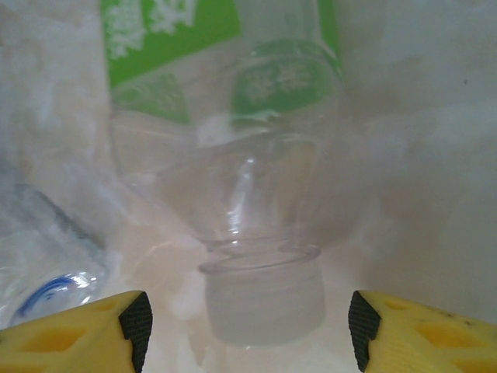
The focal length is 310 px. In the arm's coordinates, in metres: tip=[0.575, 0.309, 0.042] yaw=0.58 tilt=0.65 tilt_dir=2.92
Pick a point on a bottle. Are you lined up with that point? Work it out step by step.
Bottle: pixel (40, 271)
Going straight down, the gripper lands at: (280, 283)
Error right in the image: about -0.154 m
Error up in the image: about -0.014 m, ignoring height (the point only appears above the landing spot because of the viewpoint)
Image right, in the arm's axes = (cos(yaw), sin(yaw)) = (cos(0.58), sin(0.58)) = (0.836, 0.548)
Image up, in the arm's axes = (-sin(yaw), cos(yaw)) = (-0.548, 0.836)
Move = error right * image right + error up * image up = -0.154 * (0.836, 0.548) + (-0.014) * (-0.548, 0.836) = (-0.121, -0.096) m
Target = tip + move = (0.575, 0.309) + (-0.121, -0.096) = (0.454, 0.213) m
Distance to move = sqrt((-0.121)^2 + (-0.096)^2) = 0.154 m
Lined up (within 0.02 m)? 0.154 >= 0.02, so no
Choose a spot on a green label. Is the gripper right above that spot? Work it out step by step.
Green label: pixel (149, 33)
Going straight down, the gripper lands at: (280, 283)
Error right in the image: about -0.007 m
Error up in the image: about 0.069 m
Image right, in the arm's axes = (cos(yaw), sin(yaw)) = (cos(0.58), sin(0.58)) = (0.836, 0.548)
Image up, in the arm's axes = (-sin(yaw), cos(yaw)) = (-0.548, 0.836)
Move = error right * image right + error up * image up = -0.007 * (0.836, 0.548) + 0.069 * (-0.548, 0.836) = (-0.044, 0.054) m
Target = tip + move = (0.575, 0.309) + (-0.044, 0.054) = (0.531, 0.363) m
Distance to move = sqrt((-0.044)^2 + 0.054^2) = 0.070 m
Lined up (within 0.02 m)? 0.070 >= 0.02, so no
